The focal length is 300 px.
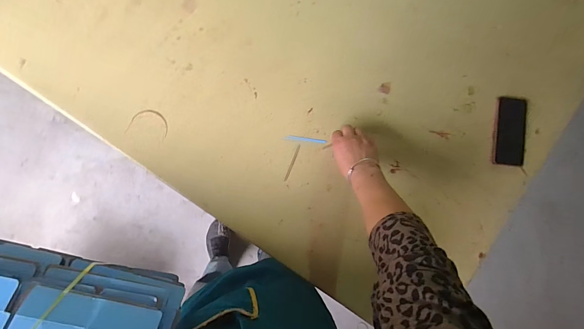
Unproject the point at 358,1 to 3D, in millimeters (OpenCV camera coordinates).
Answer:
(157, -381, 698)

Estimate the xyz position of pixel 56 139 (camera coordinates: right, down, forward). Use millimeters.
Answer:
(-986, -105, 1249)

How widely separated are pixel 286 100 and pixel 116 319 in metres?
0.504

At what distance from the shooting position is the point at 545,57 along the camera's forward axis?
71.7 centimetres

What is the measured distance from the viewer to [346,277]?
2.206 feet

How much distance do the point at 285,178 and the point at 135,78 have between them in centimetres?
39.1

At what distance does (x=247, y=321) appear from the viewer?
47.6cm

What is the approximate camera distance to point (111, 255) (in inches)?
50.17

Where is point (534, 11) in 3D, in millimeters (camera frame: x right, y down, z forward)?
(598, -378, 734)

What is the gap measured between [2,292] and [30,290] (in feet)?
0.099

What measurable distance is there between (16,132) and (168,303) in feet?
4.177

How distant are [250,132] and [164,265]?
938 mm

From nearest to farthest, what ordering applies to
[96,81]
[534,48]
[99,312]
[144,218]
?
[99,312]
[96,81]
[534,48]
[144,218]

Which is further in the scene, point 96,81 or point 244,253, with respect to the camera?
point 244,253

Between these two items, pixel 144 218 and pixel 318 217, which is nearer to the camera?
pixel 318 217

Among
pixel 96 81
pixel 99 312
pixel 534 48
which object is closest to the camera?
pixel 99 312

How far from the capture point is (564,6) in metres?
0.739

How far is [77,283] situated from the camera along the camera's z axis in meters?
0.455

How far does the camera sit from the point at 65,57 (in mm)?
633

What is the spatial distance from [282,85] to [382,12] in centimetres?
30.4

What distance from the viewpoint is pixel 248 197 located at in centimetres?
67.2

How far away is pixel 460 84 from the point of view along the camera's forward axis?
0.720m
